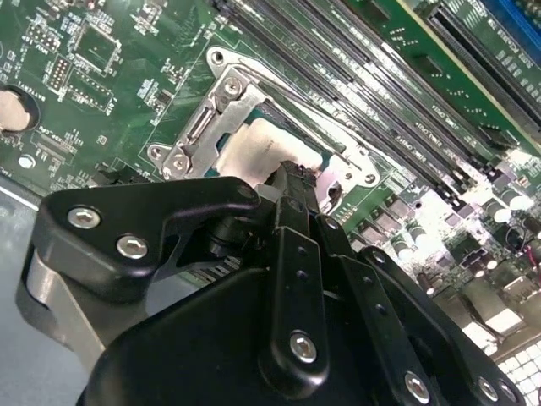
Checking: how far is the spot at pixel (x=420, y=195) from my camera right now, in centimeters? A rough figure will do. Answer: 18
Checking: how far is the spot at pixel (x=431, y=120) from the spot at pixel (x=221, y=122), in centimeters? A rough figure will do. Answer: 10
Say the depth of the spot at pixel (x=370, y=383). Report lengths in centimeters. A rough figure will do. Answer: 7
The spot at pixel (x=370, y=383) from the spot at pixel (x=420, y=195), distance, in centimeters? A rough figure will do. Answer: 13
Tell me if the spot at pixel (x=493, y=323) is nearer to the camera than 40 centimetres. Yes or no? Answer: Yes
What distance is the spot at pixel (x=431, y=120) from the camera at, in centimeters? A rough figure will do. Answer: 16
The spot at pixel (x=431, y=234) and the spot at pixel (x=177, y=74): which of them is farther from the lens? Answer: spot at pixel (x=431, y=234)
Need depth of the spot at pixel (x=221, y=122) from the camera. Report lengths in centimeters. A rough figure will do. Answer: 15
